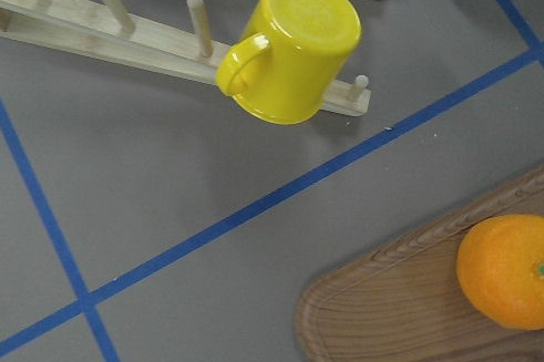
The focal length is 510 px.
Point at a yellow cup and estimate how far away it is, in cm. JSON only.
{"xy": [303, 31], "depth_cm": 30.0}
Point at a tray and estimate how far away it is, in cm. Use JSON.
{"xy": [393, 339], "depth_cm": 36.3}
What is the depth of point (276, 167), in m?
0.399
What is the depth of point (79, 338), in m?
0.382
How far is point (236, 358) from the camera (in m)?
0.374
